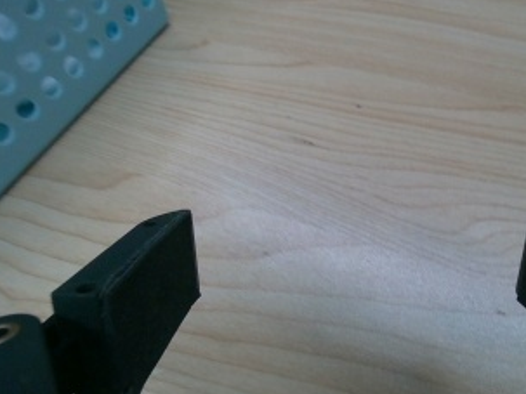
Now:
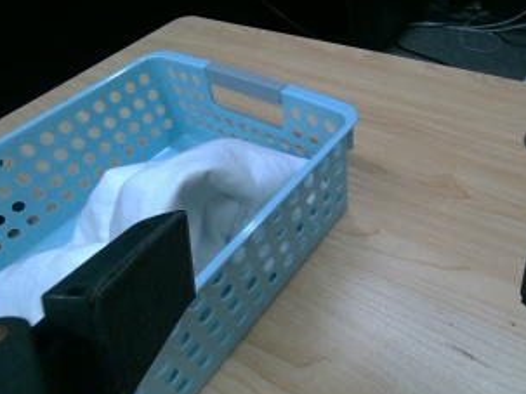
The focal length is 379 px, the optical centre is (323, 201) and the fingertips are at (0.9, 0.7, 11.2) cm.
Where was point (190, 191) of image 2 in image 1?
out of view
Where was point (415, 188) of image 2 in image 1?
out of view
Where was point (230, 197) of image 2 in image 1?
out of view
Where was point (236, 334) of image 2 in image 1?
[13, 167]
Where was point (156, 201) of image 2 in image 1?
out of view
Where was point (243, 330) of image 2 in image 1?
[24, 163]
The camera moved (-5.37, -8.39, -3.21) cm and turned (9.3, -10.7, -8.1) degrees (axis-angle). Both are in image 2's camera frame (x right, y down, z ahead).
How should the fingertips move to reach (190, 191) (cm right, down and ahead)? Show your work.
Match in image 1: out of view, so can't triangulate
Depth: about 17.3 cm
Right of the camera = (x - centre x) * depth / focal length = (190 - 323) * 17.3 / 379 = -6.1 cm
Down from the camera = (y - centre y) * depth / focal length = (191 - 201) * 17.3 / 379 = -0.5 cm
Offset = (right, down, depth) - fingertips = (-6.1, -0.5, 17.3) - (0.9, 0.7, 11.2) = (-7.0, -1.2, 6.1) cm
If I closed now, would that point be between the fingertips? no
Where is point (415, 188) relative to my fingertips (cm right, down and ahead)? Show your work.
Match in image 1: out of view, so can't triangulate
Depth: about 29.8 cm
Right of the camera = (x - centre x) * depth / focal length = (415 - 323) * 29.8 / 379 = 7.2 cm
Down from the camera = (y - centre y) * depth / focal length = (188 - 201) * 29.8 / 379 = -1.0 cm
Offset = (right, down, depth) - fingertips = (7.2, -1.0, 29.8) - (0.9, 0.7, 11.2) = (6.3, -1.7, 18.6) cm
If I closed now, would that point be between the fingertips? no
